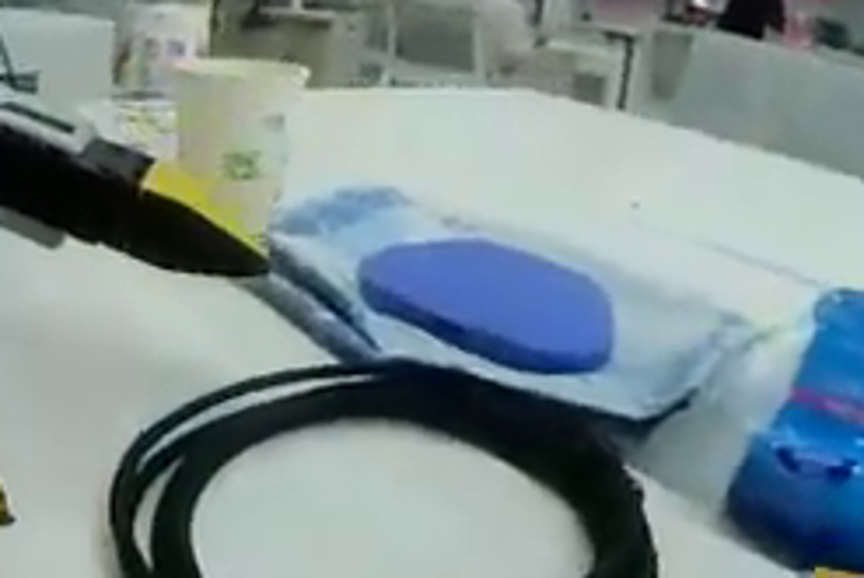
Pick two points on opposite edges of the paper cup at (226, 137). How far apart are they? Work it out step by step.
Physical size ≈ 5.9 cm
Edge pixels: (176, 126), (285, 151)
Apparent size = √((285 - 176)² + (151 - 126)²) = 112 px
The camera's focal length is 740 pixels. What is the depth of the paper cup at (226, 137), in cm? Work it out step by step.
Distance = focal length · physical size / apparent size = 740 · 5.9 / 112 = 39.0 cm
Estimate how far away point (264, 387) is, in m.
0.229
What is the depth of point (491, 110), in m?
1.016
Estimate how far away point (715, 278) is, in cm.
41.1
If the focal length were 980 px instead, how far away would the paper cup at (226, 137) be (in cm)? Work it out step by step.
Distance = focal length · physical size / apparent size = 980 · 5.9 / 112 = 51.6 cm
